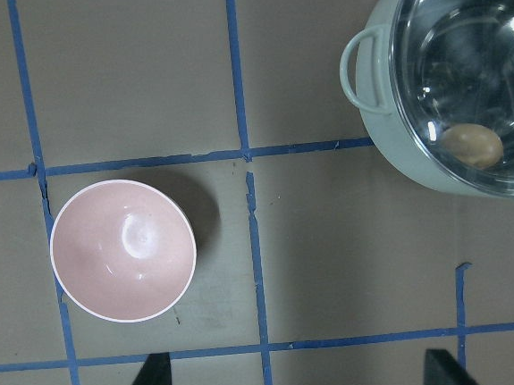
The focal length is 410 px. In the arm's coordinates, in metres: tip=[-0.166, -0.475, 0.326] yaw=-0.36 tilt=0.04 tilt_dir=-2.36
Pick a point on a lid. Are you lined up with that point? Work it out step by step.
Lid: at (471, 104)
Going straight down, the gripper lands at: (277, 224)
Error right in the image ≈ 0.197 m
Error up in the image ≈ 0.130 m
Image right, in the arm's axes = (cos(yaw), sin(yaw)) = (cos(-0.36), sin(-0.36)) = (0.936, -0.352)
Image up, in the arm's axes = (-sin(yaw), cos(yaw)) = (0.352, 0.936)
Move = error right × image right + error up × image up = 0.197 × (0.936, -0.352) + 0.130 × (0.352, 0.936) = (0.230, 0.052) m
Goal = tip + move = (-0.166, -0.475) + (0.230, 0.052) = (0.064, -0.423) m
Distance to move = √(0.230² + 0.052²) = 0.236 m
Lined up (within 0.02 m)? 0.236 ≥ 0.02, so no
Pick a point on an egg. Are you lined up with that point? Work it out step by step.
Egg: at (476, 145)
Going straight down, the gripper lands at: (277, 224)
Error right in the image ≈ 0.184 m
Error up in the image ≈ 0.088 m
Image right, in the arm's axes = (cos(yaw), sin(yaw)) = (cos(-0.36), sin(-0.36)) = (0.936, -0.352)
Image up, in the arm's axes = (-sin(yaw), cos(yaw)) = (0.352, 0.936)
Move = error right × image right + error up × image up = 0.184 × (0.936, -0.352) + 0.088 × (0.352, 0.936) = (0.203, 0.018) m
Goal = tip + move = (-0.166, -0.475) + (0.203, 0.018) = (0.037, -0.457) m
Distance to move = √(0.203² + 0.018²) = 0.204 m
Lined up (within 0.02 m)? 0.204 ≥ 0.02, so no
